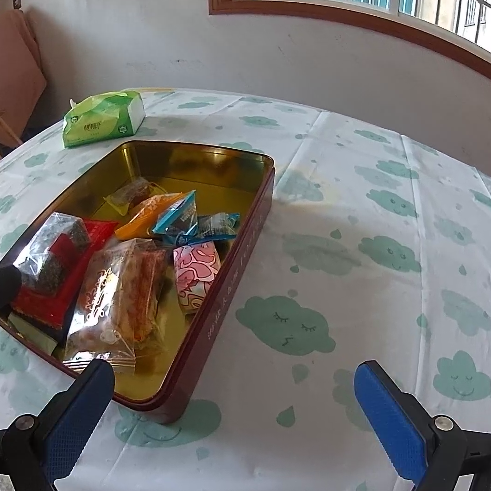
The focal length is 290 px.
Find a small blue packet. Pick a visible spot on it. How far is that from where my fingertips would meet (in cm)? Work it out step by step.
Where the fingertips would meet: at (235, 357), depth ≈ 12.9 cm
Small blue packet: at (176, 224), depth ≈ 20.8 cm
Forward = object depth − fingertip depth = 20.8 − 12.9 = 7.9 cm
Right of the fingertips ≈ -4.3 cm
Down from the fingertips ≈ -7.7 cm
Distance = √(forward² + right² + down²) = √(7.9² + (-4.3)² + (-7.7)²) = 11.8 cm
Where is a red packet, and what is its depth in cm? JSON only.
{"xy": [47, 310], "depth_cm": 17.6}
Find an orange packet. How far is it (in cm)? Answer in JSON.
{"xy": [151, 207], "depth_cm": 22.4}
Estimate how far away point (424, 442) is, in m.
0.055
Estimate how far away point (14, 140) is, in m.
0.857
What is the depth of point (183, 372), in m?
0.137
